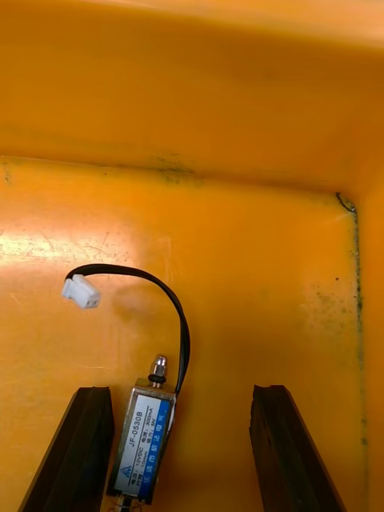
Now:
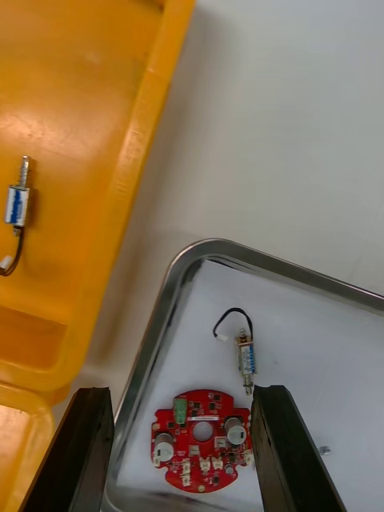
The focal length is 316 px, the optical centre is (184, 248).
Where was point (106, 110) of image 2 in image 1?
hidden
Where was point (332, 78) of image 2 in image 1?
out of view
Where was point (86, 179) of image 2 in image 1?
out of view
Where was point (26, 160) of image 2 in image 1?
out of view
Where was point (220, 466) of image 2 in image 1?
out of view
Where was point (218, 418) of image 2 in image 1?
out of view
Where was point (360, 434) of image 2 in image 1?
out of view
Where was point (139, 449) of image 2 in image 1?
out of view
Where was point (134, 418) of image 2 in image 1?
out of view
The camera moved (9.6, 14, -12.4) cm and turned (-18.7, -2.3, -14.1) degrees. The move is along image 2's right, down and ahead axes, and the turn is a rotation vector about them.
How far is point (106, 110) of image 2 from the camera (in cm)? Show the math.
Match in image 1: hidden, so can't triangulate
Estimated depth ≈ 24.9 cm
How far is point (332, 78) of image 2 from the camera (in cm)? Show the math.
Match in image 1: out of view, so can't triangulate
Estimated depth ≈ 26.1 cm
